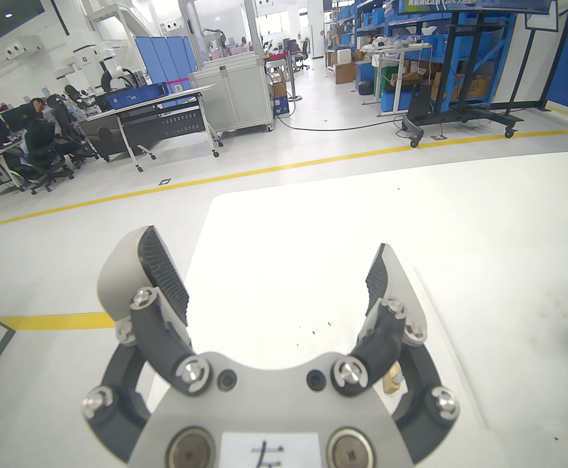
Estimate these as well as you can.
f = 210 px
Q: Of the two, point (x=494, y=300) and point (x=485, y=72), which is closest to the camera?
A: point (x=494, y=300)
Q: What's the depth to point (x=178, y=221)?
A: 1.71 m
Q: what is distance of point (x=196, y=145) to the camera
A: 2.90 m
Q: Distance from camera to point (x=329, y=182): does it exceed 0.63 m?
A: no
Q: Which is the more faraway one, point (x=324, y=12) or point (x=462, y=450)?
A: point (x=324, y=12)
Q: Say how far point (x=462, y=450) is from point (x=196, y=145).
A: 3.34 m
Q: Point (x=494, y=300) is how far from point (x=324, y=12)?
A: 8.21 m
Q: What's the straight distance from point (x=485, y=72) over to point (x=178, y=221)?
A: 3.66 m
